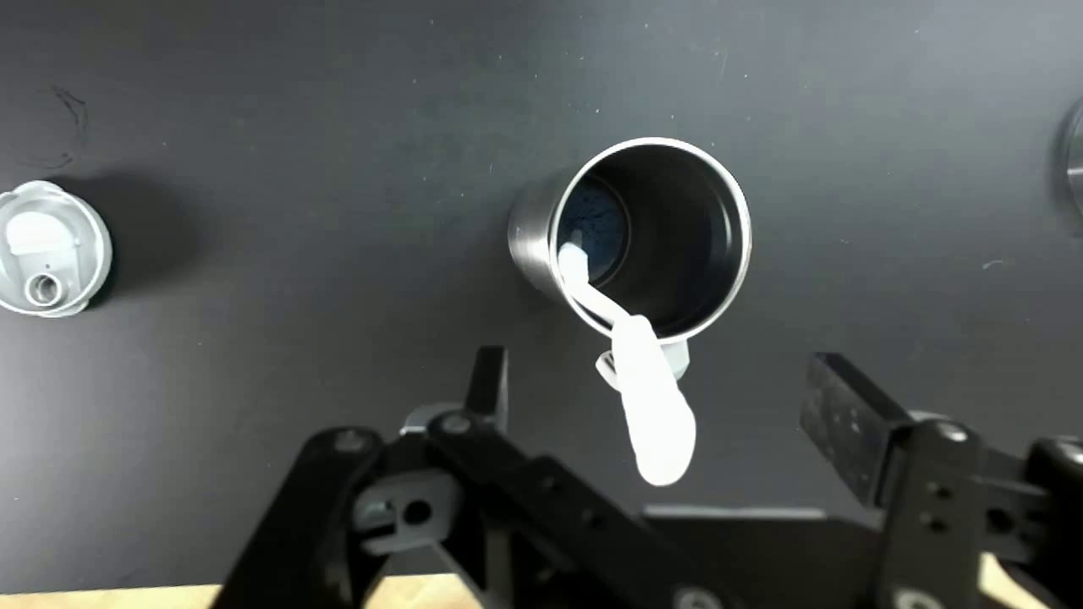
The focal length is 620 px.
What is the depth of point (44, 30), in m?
0.425
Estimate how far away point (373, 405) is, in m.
0.483
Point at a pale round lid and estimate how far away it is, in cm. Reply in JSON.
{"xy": [50, 250], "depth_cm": 43.1}
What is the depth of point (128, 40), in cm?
43.1
